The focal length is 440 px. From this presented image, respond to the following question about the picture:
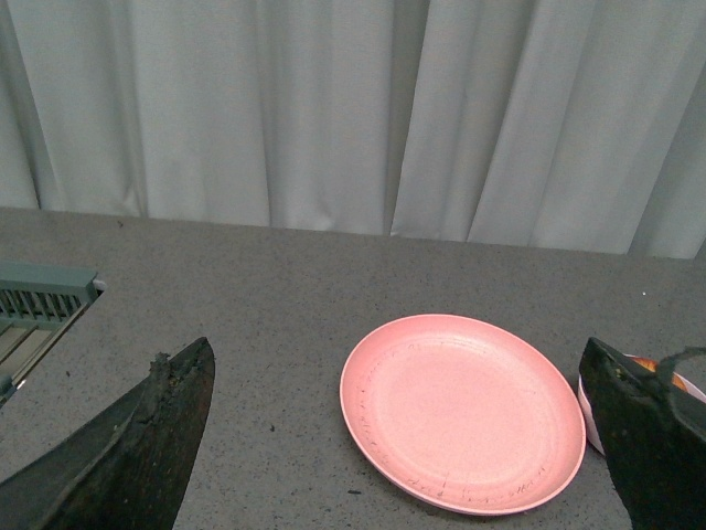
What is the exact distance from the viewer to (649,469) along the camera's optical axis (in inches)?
3.09

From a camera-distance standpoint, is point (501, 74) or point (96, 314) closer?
point (96, 314)

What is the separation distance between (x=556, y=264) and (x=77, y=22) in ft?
2.50

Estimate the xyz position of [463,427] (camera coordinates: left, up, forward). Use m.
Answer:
(-0.104, -0.145, 0.409)

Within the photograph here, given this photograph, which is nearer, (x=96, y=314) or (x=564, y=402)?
(x=564, y=402)

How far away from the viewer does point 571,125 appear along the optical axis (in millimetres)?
616

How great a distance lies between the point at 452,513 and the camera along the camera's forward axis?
346 millimetres

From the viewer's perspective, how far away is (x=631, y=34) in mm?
544

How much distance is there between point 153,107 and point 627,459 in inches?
27.59

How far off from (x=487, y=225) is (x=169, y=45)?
1.733 ft

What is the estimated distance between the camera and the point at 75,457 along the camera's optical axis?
64 millimetres

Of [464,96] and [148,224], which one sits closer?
[464,96]

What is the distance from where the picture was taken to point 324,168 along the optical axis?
0.68 m

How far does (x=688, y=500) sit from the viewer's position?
7.1 cm

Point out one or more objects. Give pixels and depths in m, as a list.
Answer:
- plate [461,409]: 0.426 m

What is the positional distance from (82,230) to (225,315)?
1.100 feet

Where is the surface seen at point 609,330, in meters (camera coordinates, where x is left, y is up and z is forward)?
(-0.327, -0.075, 0.556)

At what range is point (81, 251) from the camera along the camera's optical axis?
2.114 feet
